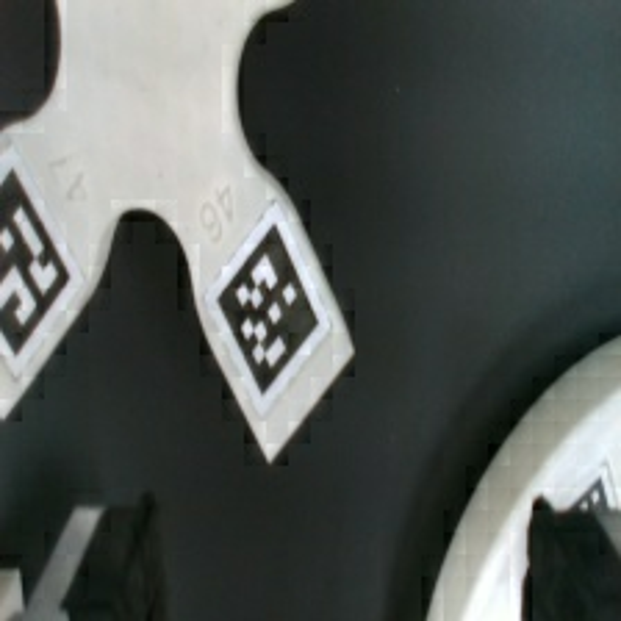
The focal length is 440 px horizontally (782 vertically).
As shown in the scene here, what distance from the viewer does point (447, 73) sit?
0.498 feet

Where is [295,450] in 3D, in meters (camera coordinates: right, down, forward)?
(-0.008, 0.031, 0.168)

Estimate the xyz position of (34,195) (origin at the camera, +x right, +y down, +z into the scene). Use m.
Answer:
(-0.069, -0.015, 0.109)

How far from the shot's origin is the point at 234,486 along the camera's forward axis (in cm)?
16.7

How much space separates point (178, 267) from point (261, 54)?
1.96 inches

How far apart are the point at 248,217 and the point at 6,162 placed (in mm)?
59

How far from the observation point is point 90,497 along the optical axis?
161 mm

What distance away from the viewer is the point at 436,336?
0.166 meters

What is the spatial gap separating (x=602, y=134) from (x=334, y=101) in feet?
0.324

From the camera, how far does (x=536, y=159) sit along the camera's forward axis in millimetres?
159

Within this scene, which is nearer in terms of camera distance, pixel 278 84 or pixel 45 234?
pixel 45 234

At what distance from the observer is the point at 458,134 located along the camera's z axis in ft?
0.510

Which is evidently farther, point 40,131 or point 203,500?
point 203,500

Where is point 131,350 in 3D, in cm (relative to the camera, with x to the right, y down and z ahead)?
(-6.4, 0.9, 15.4)

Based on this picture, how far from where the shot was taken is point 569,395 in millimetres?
164

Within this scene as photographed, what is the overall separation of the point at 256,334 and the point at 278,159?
4.6cm

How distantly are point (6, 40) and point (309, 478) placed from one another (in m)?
0.127

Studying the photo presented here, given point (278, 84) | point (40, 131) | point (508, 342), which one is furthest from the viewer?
point (508, 342)

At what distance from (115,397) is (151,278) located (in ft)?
0.093

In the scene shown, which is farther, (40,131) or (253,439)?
(253,439)

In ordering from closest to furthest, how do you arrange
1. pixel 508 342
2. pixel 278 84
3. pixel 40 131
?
pixel 40 131
pixel 278 84
pixel 508 342

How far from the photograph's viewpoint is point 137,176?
4.35 inches

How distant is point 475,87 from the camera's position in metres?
0.153
